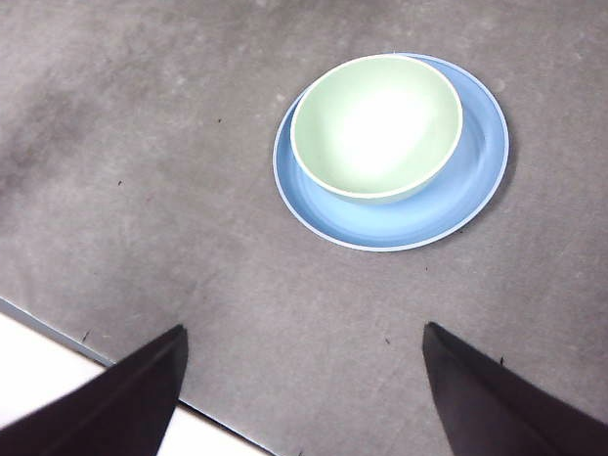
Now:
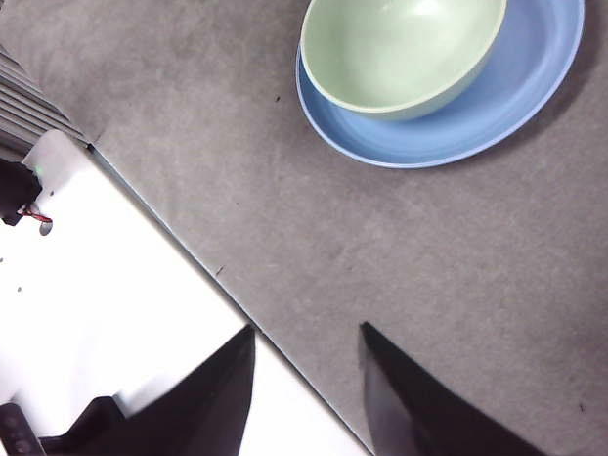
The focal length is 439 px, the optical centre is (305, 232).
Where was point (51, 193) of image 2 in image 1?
out of view
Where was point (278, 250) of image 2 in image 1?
[139, 301]
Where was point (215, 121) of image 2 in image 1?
[64, 211]
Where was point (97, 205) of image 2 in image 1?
out of view
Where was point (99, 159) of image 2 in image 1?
out of view
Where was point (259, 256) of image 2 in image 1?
[123, 312]
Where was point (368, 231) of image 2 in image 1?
[213, 265]
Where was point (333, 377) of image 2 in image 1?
[206, 390]
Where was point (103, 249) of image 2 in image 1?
out of view
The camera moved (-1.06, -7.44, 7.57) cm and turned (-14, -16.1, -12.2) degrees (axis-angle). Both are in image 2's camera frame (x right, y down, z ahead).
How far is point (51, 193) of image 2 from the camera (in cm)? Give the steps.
Match in image 1: out of view, so can't triangulate
Estimated depth ≈ 48.1 cm
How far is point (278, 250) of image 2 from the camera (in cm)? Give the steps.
Match in image 1: (139, 301)
Lens distortion: small
Corrected for the turn = (139, 301) rotated by (14, 16.1, 12.2) degrees = (270, 171)
Shift in y = 171 - 250 = -79 px
Pixels from centre = 171 - 232 = -61 px
Depth = (focal length · move down - pixels from centre · move ahead) / shift = (439 · (-7.44) - (-61) · 7.57) / (-79) = (-3266.16 - (-461.77)) / (-79) = -2804.39 / (-79) = 35.5 cm
